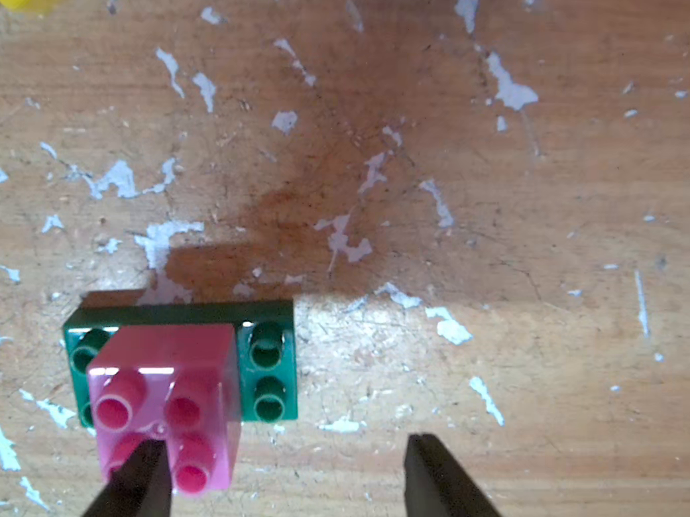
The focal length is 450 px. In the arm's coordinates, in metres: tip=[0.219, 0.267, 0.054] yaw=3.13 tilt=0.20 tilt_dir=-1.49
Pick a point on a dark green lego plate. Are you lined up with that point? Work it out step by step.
Dark green lego plate: at (263, 323)
Spot straight below the gripper: (292, 377)
Offset right in the picture ≈ -0.007 m
Offset up in the picture ≈ 0.014 m
Picture right, in the arm's axes = (cos(yaw), sin(yaw)) = (cos(3.13), sin(3.13)) = (-1.000, 0.012)
Picture up, in the arm's axes = (-sin(yaw), cos(yaw)) = (-0.012, -1.000)
Move = offset right × picture right + offset up × picture up = -0.007 × (-1.000, 0.012) + 0.014 × (-0.012, -1.000) = (0.007, -0.014) m
New position = tip + move = (0.219, 0.267) + (0.007, -0.014) = (0.226, 0.253) m
Distance to move = √(0.007² + (-0.014)²) = 0.016 m
Lined up (within 0.02 m)? 0.016 < 0.02, so yes
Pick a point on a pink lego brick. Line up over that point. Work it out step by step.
Pink lego brick: at (166, 370)
Spot straight below the gripper: (292, 377)
Offset right in the picture ≈ -0.028 m
Offset up in the picture ≈ 0.014 m
Picture right, in the arm's axes = (cos(yaw), sin(yaw)) = (cos(3.13), sin(3.13)) = (-1.000, 0.012)
Picture up, in the arm's axes = (-sin(yaw), cos(yaw)) = (-0.012, -1.000)
Move = offset right × picture right + offset up × picture up = -0.028 × (-1.000, 0.012) + 0.014 × (-0.012, -1.000) = (0.028, -0.014) m
New position = tip + move = (0.219, 0.267) + (0.028, -0.014) = (0.247, 0.253) m
Distance to move = √(0.028² + (-0.014)²) = 0.031 m
Lined up already (within 0.02 m)? 0.031 ≥ 0.02, so no
